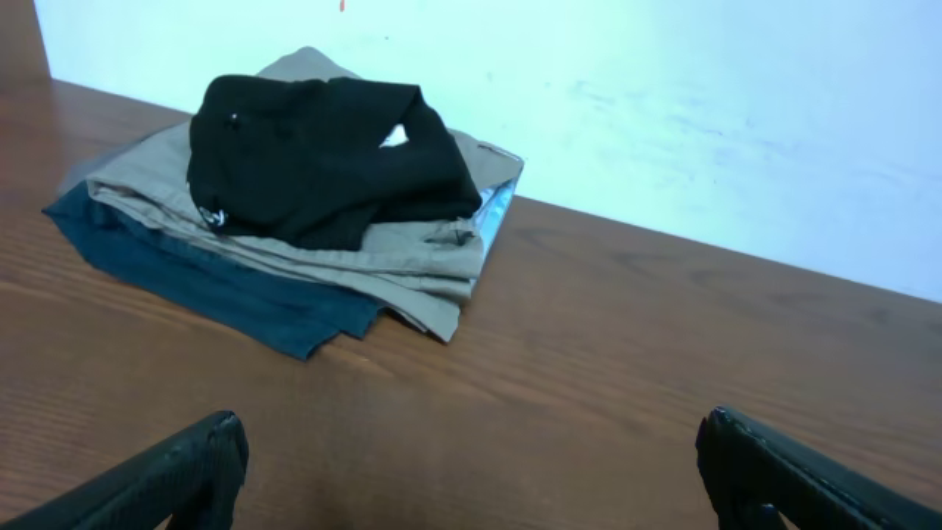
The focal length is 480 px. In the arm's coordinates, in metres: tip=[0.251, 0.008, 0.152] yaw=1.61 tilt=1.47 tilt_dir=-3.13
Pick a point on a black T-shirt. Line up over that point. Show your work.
Black T-shirt: pixel (326, 155)
Spot straight below the gripper: below the picture
Offset right in the picture ≈ -0.097 m
Offset up in the picture ≈ 0.281 m
Picture right, in the arm's axes = (cos(yaw), sin(yaw)) = (cos(1.61), sin(1.61)) = (-0.039, 0.999)
Picture up, in the arm's axes = (-sin(yaw), cos(yaw)) = (-0.999, -0.039)
Move = offset right × picture right + offset up × picture up = -0.097 × (-0.039, 0.999) + 0.281 × (-0.999, -0.039) = (-0.277, -0.108) m
New position = tip + move = (0.251, 0.008) + (-0.277, -0.108) = (-0.026, -0.100) m
Distance to move = √((-0.277)² + (-0.108)²) = 0.297 m
Already lined up (within 0.02 m)? 0.297 ≥ 0.02, so no
